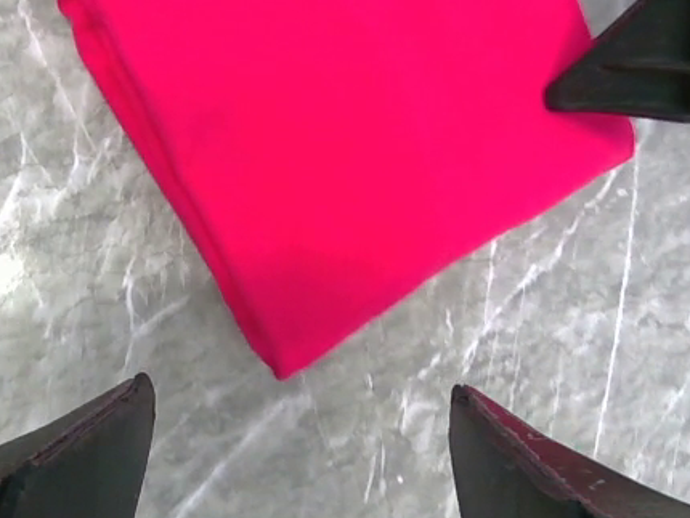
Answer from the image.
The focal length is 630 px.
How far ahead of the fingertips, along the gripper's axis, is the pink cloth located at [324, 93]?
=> Still 17.4 cm.
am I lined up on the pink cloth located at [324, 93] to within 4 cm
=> yes
